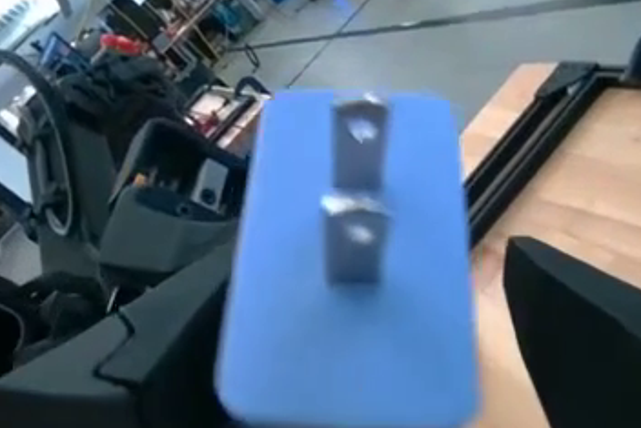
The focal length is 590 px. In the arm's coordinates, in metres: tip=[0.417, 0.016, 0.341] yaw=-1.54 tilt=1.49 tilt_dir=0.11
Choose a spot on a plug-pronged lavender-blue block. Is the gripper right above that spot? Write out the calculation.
Plug-pronged lavender-blue block: at (346, 372)
Where the gripper would land: below the image
Gap right in the image ≈ 0.005 m
Gap up in the image ≈ -0.041 m, after correcting for the viewing angle (in raw pixels, the point is above the landing spot)
Image right, in the arm's axes = (cos(yaw), sin(yaw)) = (cos(-1.54), sin(-1.54)) = (0.031, -1.000)
Image up, in the arm's axes = (-sin(yaw), cos(yaw)) = (1.000, 0.031)
Move = gap right · image right + gap up · image up = 0.005 · (0.031, -1.000) + (-0.041) · (1.000, 0.031) = (-0.041, -0.006) m
Target = tip + move = (0.417, 0.016) + (-0.041, -0.006) = (0.376, 0.010) m
Distance to move = √((-0.041)² + (-0.006)²) = 0.041 m
Lined up (within 0.02 m)? 0.041 ≥ 0.02, so no
